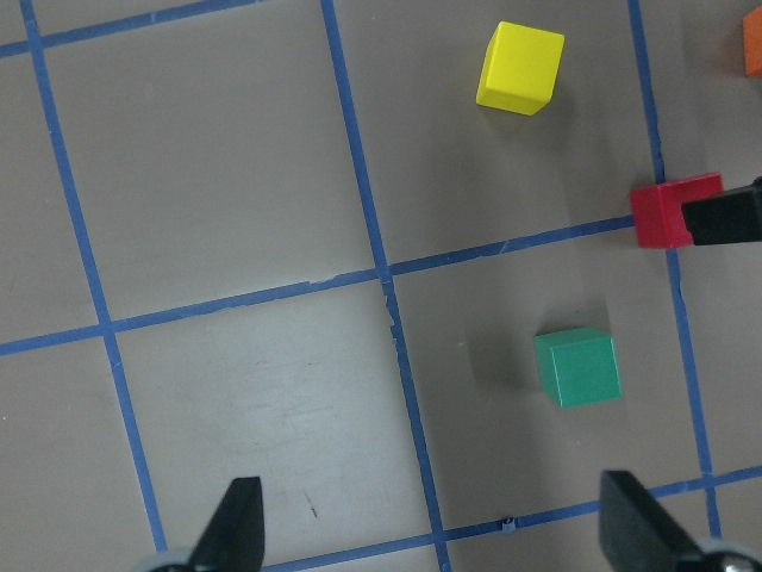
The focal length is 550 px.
Prompt: The red block near (660, 223) to the yellow cube near (522, 58), how far? I need it in inches. Leave out the unit.
Response: 6.4

Prompt: Depth to the green cube near (575, 358), please. I need it in inches. Leave out the unit.
Response: 16.7

Prompt: Hey, how wide's the yellow cube near (522, 58)? I need it in inches. Leave out the unit.
Response: 2.0

Prompt: Check whether the green cube near (575, 358) measures more than 1 inch from side to side. Return a boolean.
Response: true

Prompt: How far is the yellow cube near (522, 58) from me, looking through this camera? I need it in inches. Leave out the unit.
Response: 15.7

